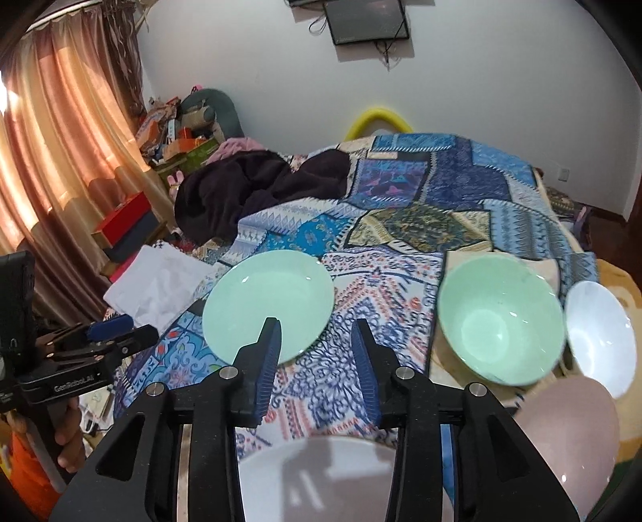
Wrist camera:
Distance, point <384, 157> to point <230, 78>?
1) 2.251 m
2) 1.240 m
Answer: 2
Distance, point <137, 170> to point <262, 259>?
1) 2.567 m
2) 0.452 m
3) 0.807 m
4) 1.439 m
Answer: 4
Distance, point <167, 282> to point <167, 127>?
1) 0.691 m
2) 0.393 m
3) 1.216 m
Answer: 3
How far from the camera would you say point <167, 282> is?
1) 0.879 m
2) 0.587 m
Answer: 2
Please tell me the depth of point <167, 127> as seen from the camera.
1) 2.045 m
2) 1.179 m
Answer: 2
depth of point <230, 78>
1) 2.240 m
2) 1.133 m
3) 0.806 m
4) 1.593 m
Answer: 2
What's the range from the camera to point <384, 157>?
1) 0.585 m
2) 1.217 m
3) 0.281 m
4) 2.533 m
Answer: 1
